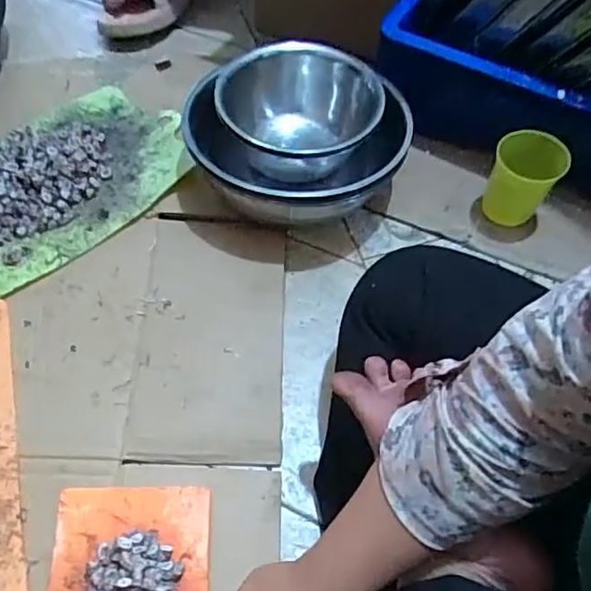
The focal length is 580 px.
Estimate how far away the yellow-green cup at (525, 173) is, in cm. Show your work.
Edge pixels: (550, 134), (485, 218)
True span ~ 12.4 cm
Span in the image = sqrt((550 - 485)**2 + (218 - 134)**2) = 106 px
Distance = focal length * true span / span in the image = 580 * 12.4 / 106 = 67.8 cm
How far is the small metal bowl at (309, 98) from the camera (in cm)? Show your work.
Edge pixels: (214, 98), (383, 98)
True span ~ 21.1 cm
Span in the image = 383 - 214 = 169 px
Distance = focal length * true span / span in the image = 580 * 21.1 / 169 = 72.4 cm
